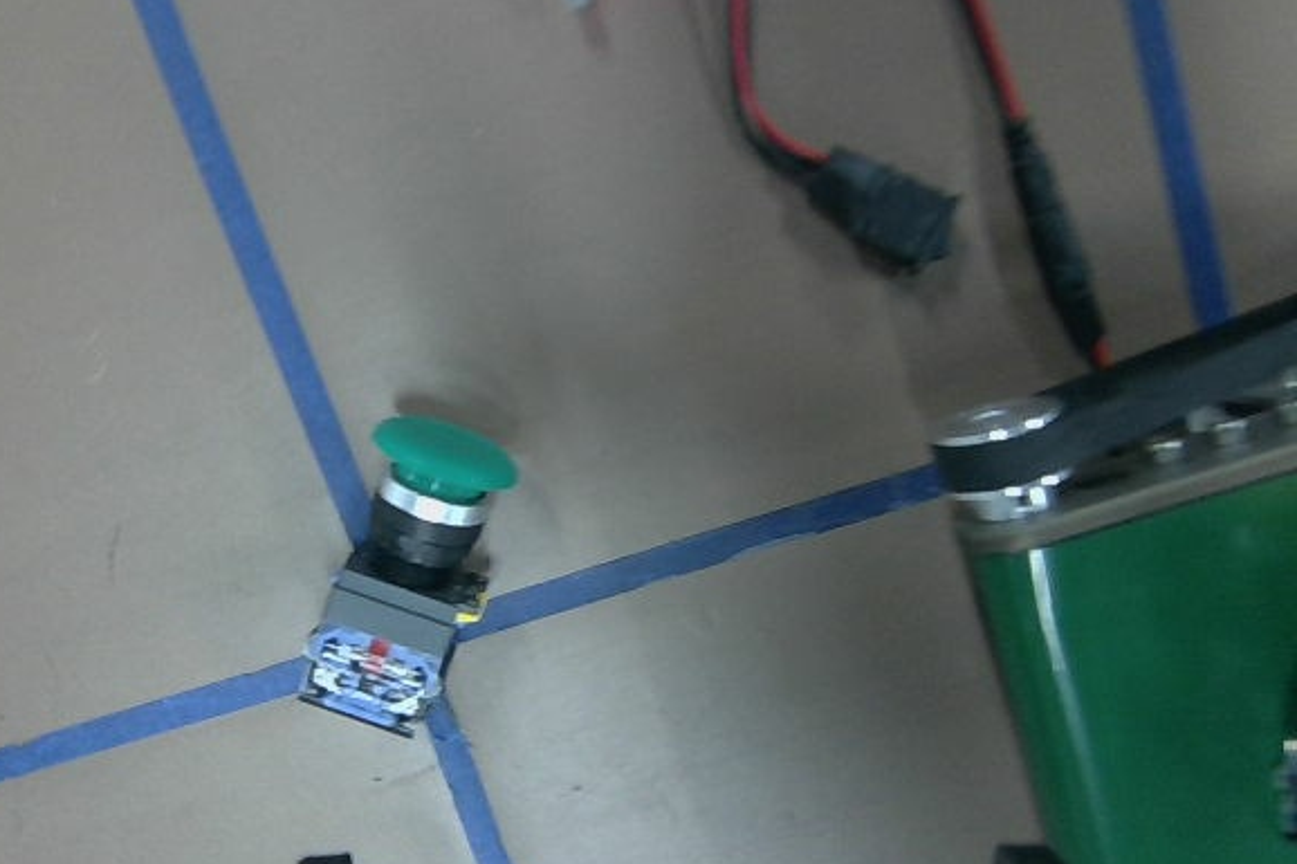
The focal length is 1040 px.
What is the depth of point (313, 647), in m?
0.27
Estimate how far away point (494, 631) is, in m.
0.30
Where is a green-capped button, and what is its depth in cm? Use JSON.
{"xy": [440, 461], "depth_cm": 25.8}
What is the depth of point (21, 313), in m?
0.28
